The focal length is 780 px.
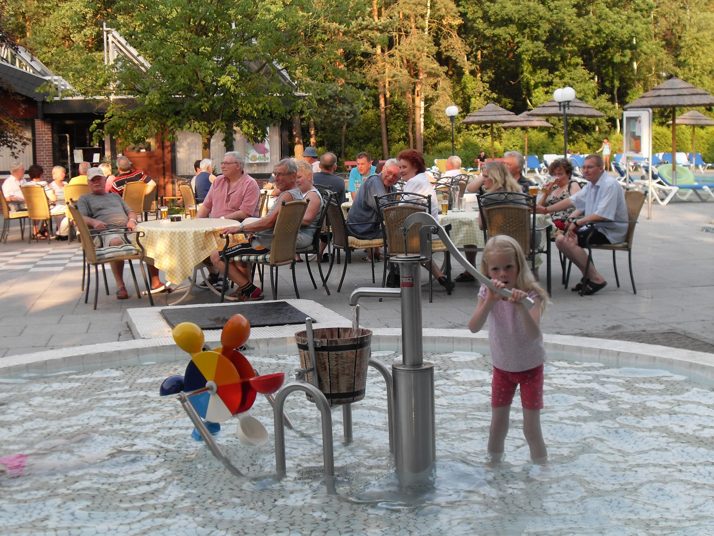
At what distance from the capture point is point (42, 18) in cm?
3528

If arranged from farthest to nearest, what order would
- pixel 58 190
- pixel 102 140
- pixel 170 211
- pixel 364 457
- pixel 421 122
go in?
pixel 421 122
pixel 102 140
pixel 170 211
pixel 58 190
pixel 364 457

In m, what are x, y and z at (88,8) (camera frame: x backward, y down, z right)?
(-17.73, -5.92, -6.12)

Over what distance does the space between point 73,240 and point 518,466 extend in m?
11.9

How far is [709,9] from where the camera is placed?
151 ft

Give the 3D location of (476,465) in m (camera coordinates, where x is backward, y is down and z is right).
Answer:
(-3.49, 0.89, 0.54)

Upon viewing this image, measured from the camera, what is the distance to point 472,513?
3006mm

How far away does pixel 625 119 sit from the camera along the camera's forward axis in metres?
20.5

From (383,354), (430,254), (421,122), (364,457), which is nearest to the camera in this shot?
(430,254)

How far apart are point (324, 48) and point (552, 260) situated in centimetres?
955

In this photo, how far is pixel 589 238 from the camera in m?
7.60

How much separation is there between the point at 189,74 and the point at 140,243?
9.05 meters

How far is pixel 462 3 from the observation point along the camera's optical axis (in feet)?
137

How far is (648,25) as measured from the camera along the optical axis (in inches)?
1628

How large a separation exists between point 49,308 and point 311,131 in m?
29.7

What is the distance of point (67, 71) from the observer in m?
16.6

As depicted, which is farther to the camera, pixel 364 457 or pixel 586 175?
pixel 586 175

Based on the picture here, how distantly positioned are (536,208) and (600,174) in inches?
28.0

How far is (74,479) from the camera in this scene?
11.2ft

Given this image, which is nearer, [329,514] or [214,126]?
[329,514]

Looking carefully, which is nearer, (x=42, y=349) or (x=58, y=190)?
(x=42, y=349)

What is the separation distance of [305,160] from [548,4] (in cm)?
3384

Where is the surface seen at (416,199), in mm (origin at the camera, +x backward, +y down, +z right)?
(-7812, -685, 602)
